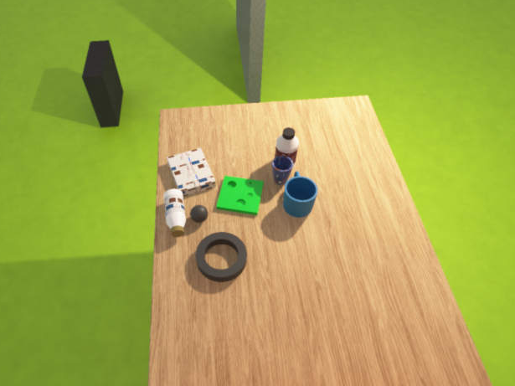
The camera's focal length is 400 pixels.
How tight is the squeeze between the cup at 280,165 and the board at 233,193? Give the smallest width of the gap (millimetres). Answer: 27 mm
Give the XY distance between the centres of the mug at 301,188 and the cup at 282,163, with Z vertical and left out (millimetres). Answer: 90 mm
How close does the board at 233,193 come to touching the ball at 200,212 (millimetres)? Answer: 28 mm
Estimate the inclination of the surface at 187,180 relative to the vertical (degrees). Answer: 90°
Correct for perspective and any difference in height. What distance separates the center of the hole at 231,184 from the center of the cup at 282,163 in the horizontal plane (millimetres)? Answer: 127 mm
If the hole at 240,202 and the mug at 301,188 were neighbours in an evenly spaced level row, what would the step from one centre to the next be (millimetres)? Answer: 139 mm
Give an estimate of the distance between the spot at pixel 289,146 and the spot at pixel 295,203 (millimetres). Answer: 155 mm
